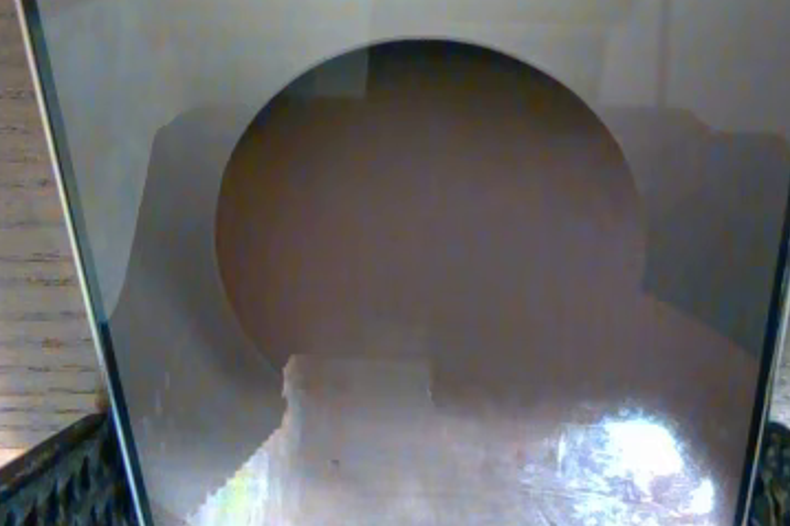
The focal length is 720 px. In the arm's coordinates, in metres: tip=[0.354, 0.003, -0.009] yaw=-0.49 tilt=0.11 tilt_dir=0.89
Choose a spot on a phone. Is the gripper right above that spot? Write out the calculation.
Phone: pixel (430, 36)
Spot straight below the gripper: (445, 458)
Gap right in the picture: about -0.001 m
Gap up in the picture: about 0.056 m
Picture right, in the arm's axes = (cos(yaw), sin(yaw)) = (cos(-0.49), sin(-0.49)) = (0.882, -0.471)
Picture up, in the arm's axes = (-sin(yaw), cos(yaw)) = (0.471, 0.882)
Move = gap right * picture right + gap up * picture up = -0.001 * (0.882, -0.471) + 0.056 * (0.471, 0.882) = (0.025, 0.050) m
Target = tip + move = (0.354, 0.003) + (0.025, 0.050) = (0.379, 0.053) m
Distance to move = sqrt(0.025^2 + 0.050^2) = 0.056 m
Lined up (within 0.02 m)? 0.056 >= 0.02, so no
